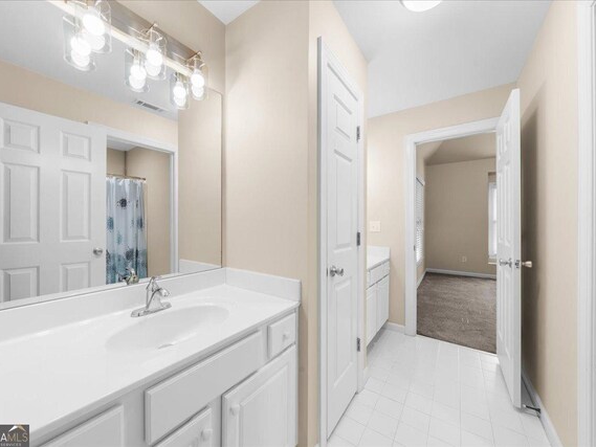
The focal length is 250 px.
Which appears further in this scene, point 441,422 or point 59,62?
point 441,422

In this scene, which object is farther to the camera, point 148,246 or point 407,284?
point 407,284

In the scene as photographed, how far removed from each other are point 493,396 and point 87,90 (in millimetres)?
2956

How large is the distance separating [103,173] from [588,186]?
1.92m

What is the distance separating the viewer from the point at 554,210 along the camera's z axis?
1396 mm

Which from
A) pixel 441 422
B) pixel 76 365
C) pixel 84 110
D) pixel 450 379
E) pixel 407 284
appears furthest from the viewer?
pixel 407 284

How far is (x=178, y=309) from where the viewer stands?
117 cm

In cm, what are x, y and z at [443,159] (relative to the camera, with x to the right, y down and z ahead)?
(320, -140, 560)

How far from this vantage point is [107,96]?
3.74 feet

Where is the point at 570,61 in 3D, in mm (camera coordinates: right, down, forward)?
(1272, -758, 1191)

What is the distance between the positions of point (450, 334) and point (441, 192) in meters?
4.18

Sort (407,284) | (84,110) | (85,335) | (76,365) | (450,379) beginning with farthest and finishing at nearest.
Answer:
1. (407,284)
2. (450,379)
3. (84,110)
4. (85,335)
5. (76,365)

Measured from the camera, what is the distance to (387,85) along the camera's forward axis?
7.80 feet

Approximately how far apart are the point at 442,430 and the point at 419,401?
0.24 m

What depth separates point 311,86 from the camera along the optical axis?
49.6 inches

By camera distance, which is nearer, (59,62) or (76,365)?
(76,365)

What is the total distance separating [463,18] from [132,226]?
2.29 metres

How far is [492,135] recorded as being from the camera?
3967mm

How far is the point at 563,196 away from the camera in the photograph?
4.20 feet

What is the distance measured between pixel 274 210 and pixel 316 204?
229 millimetres

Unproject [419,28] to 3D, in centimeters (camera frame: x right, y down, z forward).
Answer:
(80, -129, 168)

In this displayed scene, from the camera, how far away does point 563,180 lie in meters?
1.28

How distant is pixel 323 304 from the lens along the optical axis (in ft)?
4.37
